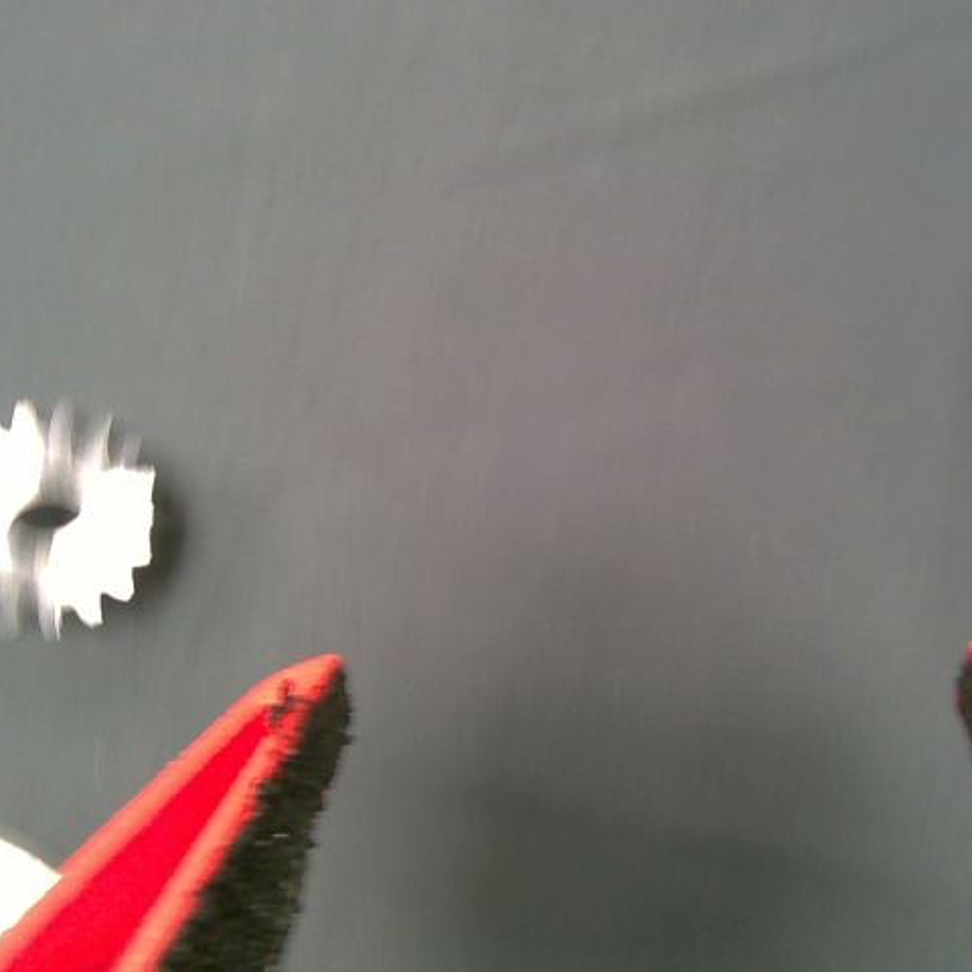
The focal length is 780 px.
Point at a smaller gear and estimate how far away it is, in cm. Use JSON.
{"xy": [41, 521], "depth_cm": 18.1}
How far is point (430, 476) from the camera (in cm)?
20.8
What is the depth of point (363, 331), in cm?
21.1
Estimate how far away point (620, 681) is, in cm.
20.9
